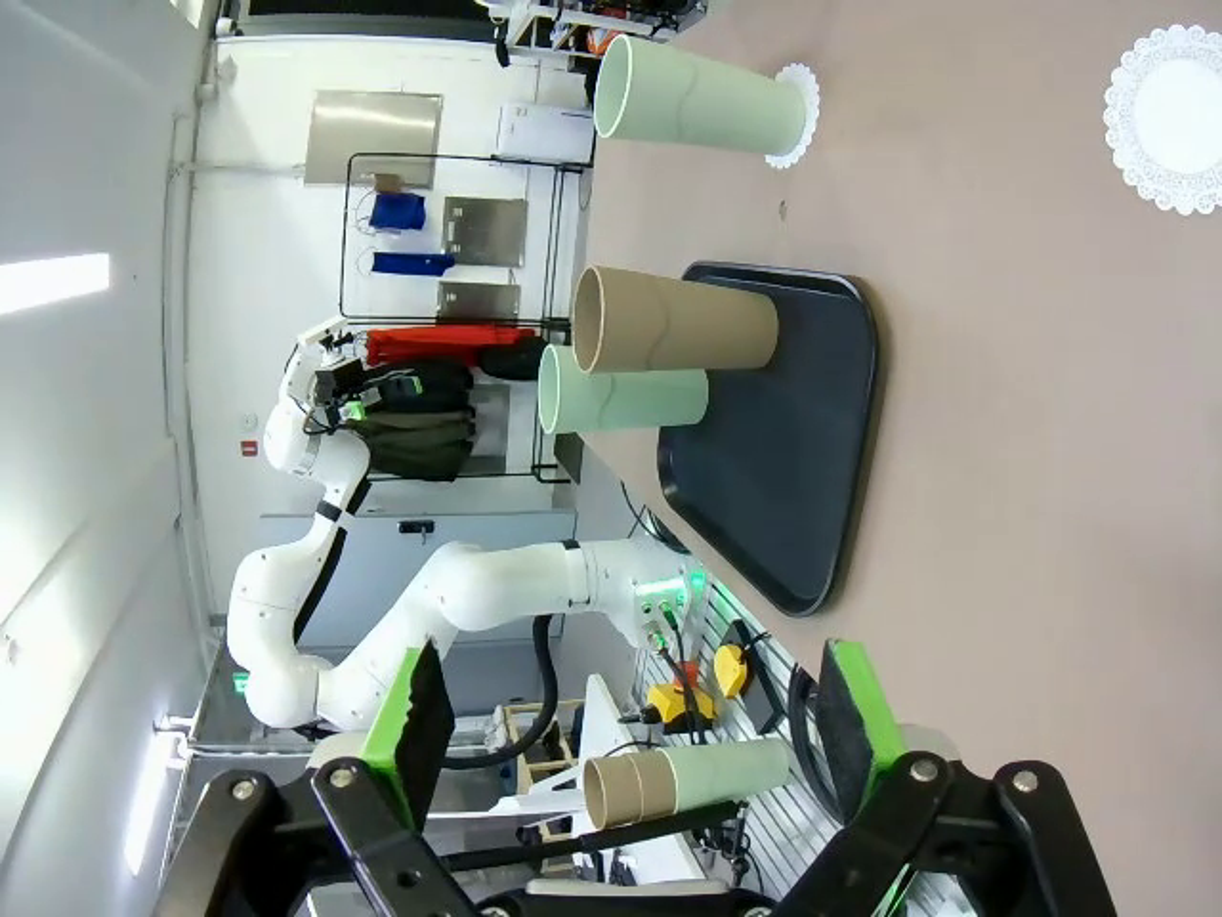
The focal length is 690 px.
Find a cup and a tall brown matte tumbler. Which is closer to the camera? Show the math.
Cup: pixel (579, 402), depth ≈ 63.2 cm
Tall brown matte tumbler: pixel (638, 323), depth ≈ 50.7 cm
Comparison: 50.7 < 63.2
Closer: tall brown matte tumbler
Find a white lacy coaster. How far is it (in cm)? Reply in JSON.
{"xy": [1148, 85], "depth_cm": 21.7}
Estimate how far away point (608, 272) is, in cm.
51.0
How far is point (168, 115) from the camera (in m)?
2.976
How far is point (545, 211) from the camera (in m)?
4.098
